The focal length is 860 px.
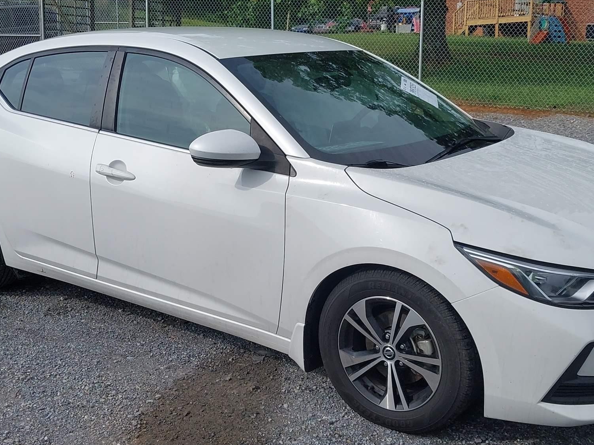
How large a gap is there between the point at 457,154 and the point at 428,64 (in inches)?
482

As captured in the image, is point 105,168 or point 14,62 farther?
point 14,62

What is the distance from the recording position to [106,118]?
4.58m

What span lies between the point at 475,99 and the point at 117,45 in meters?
12.0

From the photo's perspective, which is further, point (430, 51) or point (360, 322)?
point (430, 51)

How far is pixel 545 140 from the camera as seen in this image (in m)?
4.76

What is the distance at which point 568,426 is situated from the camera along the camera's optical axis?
336cm

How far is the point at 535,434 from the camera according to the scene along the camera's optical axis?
3.62m

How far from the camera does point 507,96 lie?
16134 mm

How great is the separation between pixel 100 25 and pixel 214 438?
16.8m

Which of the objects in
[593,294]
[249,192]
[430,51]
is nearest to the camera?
[593,294]

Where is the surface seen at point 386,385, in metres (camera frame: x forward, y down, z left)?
(3.63, 0.69, -0.38)

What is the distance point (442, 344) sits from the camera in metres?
3.35

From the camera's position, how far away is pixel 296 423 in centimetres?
377

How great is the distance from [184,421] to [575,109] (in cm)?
1228

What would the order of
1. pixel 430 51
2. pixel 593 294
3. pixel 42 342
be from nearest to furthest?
pixel 593 294
pixel 42 342
pixel 430 51

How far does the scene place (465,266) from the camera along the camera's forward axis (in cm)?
328

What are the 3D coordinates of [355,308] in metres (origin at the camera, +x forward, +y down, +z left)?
(3.58, 0.36, -0.24)

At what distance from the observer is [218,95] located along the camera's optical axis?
418 cm

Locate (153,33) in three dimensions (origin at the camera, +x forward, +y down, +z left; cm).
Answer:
(479, -105, 79)

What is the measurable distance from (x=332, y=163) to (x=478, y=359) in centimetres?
107

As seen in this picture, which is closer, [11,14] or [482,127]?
[482,127]

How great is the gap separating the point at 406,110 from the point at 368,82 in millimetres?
290
